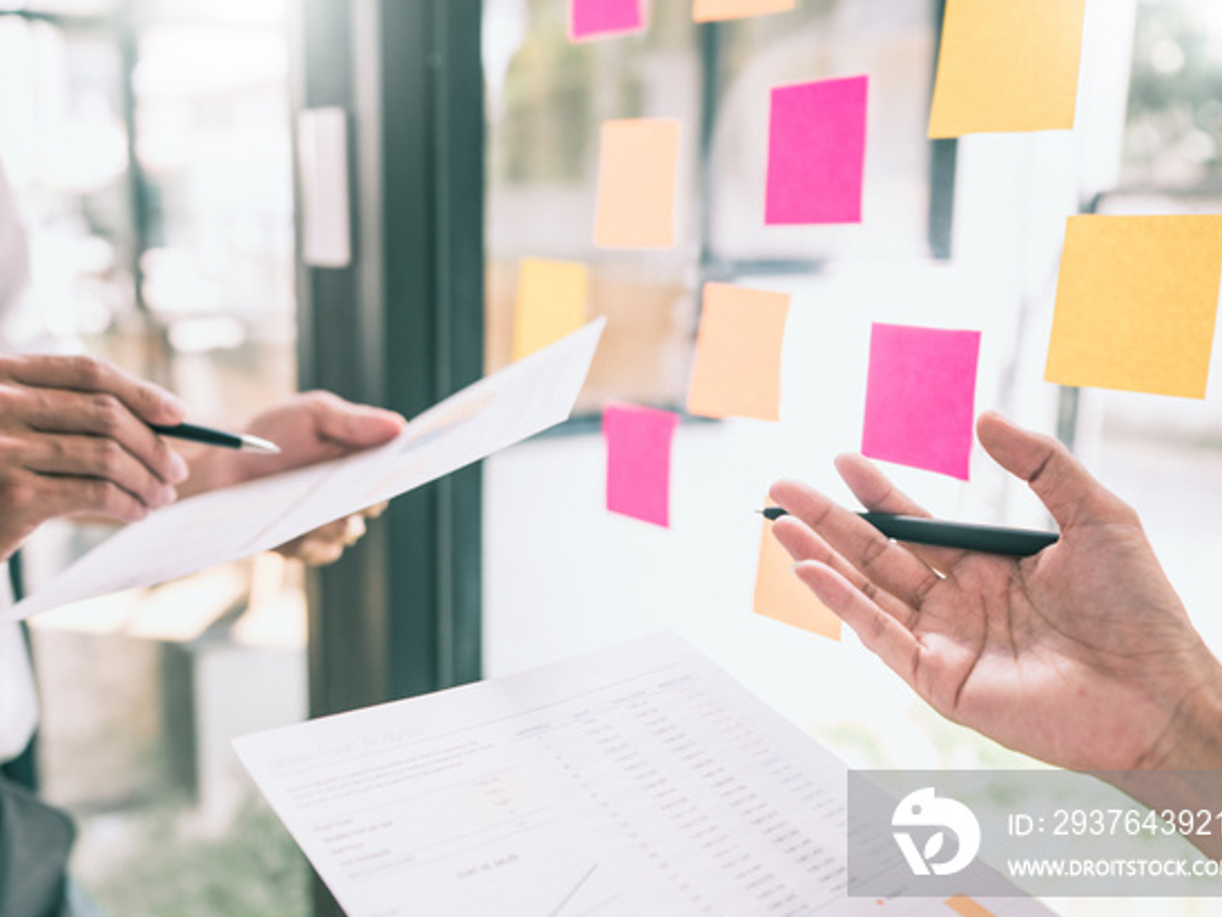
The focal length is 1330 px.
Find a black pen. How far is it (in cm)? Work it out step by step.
Pixel: (953, 534)
Opposite edges: (763, 512), (1058, 541)
Span in pixels = √((1058 − 763)² + (541 − 512)²) = 296 px
True span ≈ 12.8 cm
Distance from the camera = focal length × true span ÷ span in pixels = 1330 × 12.8 ÷ 296 = 57.5 cm
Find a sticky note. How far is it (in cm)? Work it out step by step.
Pixel: (1138, 302)
Opposite edges: (1096, 387), (1189, 215)
Span in pixels = √((1189 − 1096)² + (387 − 215)²) = 196 px
True span ≈ 8.1 cm
Distance from the camera = focal length × true span ÷ span in pixels = 1330 × 8.1 ÷ 196 = 55.0 cm
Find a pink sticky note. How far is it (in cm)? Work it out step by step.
Pixel: (922, 398)
Opposite edges: (919, 329), (924, 469)
Span in pixels = √((924 − 919)² + (469 − 329)²) = 140 px
True span ≈ 6.7 cm
Distance from the camera = focal length × true span ÷ span in pixels = 1330 × 6.7 ÷ 140 = 63.6 cm
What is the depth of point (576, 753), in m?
0.576
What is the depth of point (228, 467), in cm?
88.8
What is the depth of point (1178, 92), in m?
0.556
